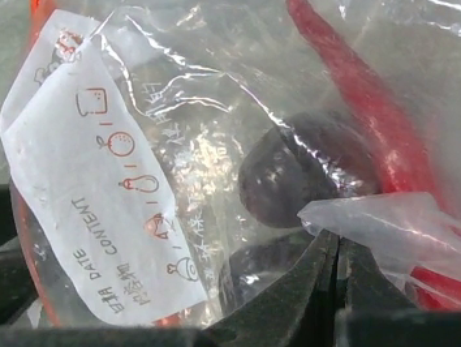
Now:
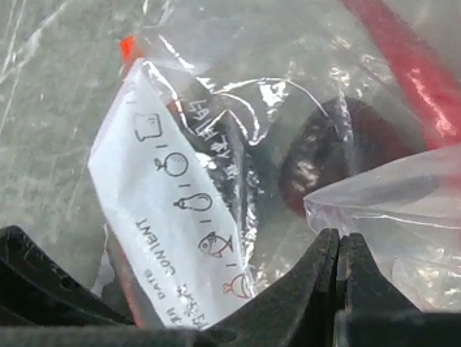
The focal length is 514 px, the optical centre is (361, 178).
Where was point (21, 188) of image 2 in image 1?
out of view
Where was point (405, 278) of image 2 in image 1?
hidden
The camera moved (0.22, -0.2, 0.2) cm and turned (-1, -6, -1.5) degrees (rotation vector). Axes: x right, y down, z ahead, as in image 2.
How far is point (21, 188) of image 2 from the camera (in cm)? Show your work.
In image 1: out of view, so can't triangulate
Depth ≈ 35.7 cm
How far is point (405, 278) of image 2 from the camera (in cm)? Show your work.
In image 1: hidden, so can't triangulate
Depth ≈ 19.7 cm
